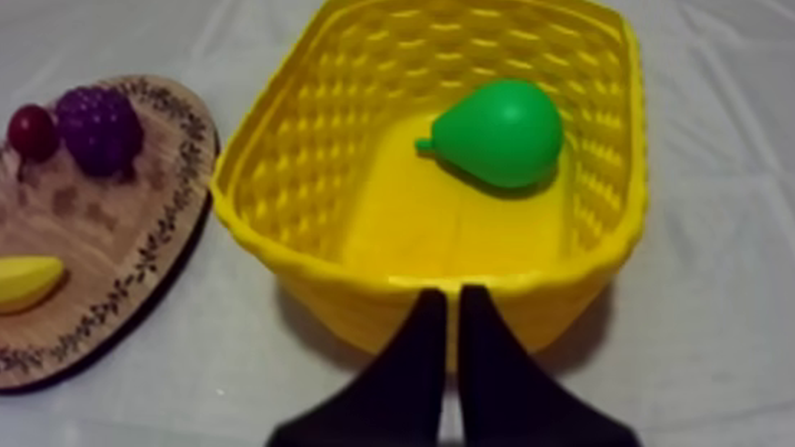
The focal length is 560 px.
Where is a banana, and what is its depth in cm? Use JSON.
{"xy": [10, 283], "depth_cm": 26.5}
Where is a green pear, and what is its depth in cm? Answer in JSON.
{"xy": [501, 131], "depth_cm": 32.1}
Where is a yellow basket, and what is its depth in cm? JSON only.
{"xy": [277, 179], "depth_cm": 26.6}
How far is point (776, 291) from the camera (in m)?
0.287
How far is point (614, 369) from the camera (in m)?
0.264
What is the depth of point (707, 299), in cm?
28.8
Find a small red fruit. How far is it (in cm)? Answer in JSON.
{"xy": [32, 131], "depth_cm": 35.9}
